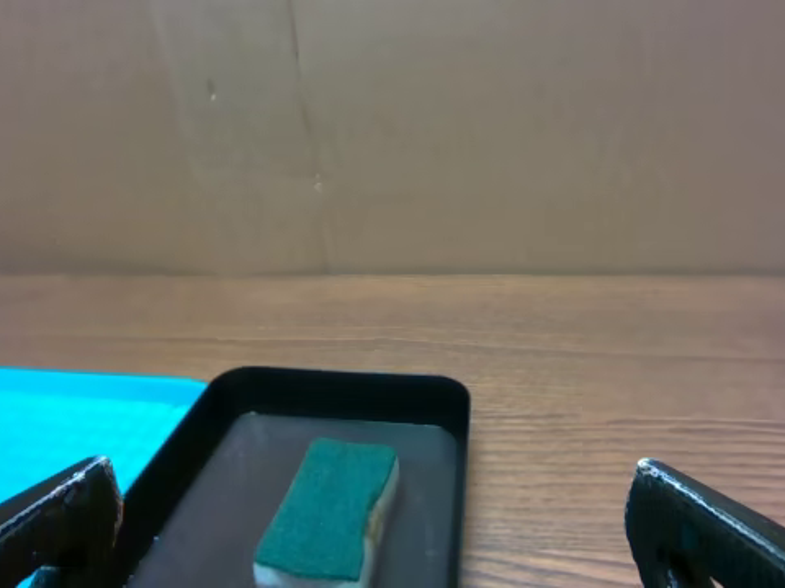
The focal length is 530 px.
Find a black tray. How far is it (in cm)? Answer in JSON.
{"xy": [344, 392], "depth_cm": 39.1}
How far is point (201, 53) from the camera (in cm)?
56.6
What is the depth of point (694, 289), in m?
0.548
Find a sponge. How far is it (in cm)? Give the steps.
Pixel: (329, 510)
Edge pixels: (281, 505), (380, 533)
Size in pixels = sqrt((380 - 281)^2 + (533 - 505)^2) = 103 px
Real size: about 5.6 cm
Depth = focal length * real size / size in pixels = 530 * 5.6 / 103 = 28.8 cm
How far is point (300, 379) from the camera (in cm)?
39.4
